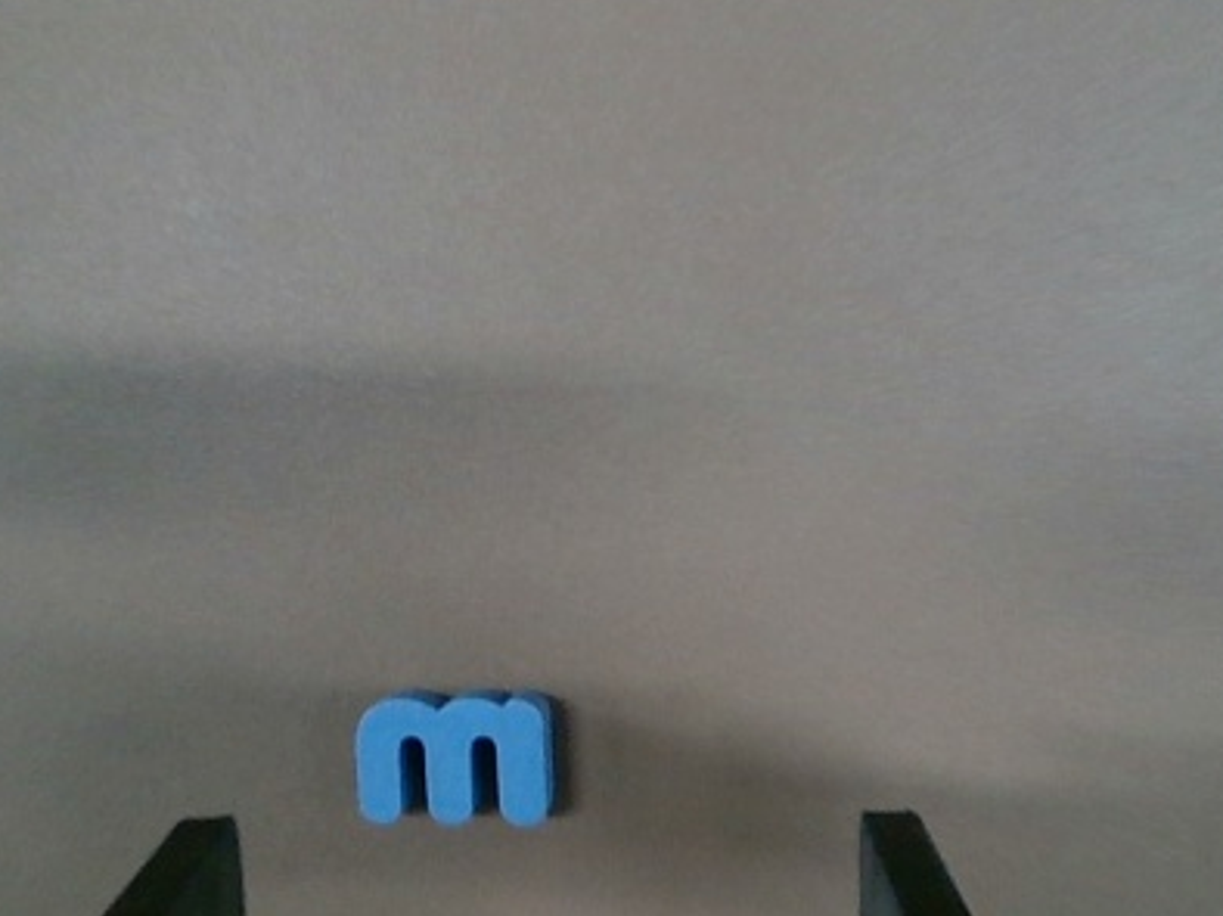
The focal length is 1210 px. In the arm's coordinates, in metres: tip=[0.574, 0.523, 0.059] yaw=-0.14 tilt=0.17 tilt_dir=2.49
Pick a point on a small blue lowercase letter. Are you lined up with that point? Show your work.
Small blue lowercase letter: pixel (457, 762)
Spot straight below the gripper: (619, 710)
Offset right in the image ≈ -0.029 m
Offset up in the image ≈ -0.008 m
Image right, in the arm's axes = (cos(yaw), sin(yaw)) = (cos(-0.14), sin(-0.14)) = (0.990, -0.140)
Image up, in the arm's axes = (-sin(yaw), cos(yaw)) = (0.140, 0.990)
Move = offset right × image right + offset up × image up = -0.029 × (0.990, -0.140) + (-0.008) × (0.140, 0.990) = (-0.030, -0.004) m
New position = tip + move = (0.574, 0.523) + (-0.030, -0.004) = (0.544, 0.519) m
Length of the move = √((-0.030)² + (-0.004)²) = 0.030 m
Lined up (within 0.02 m)? 0.030 ≥ 0.02, so no
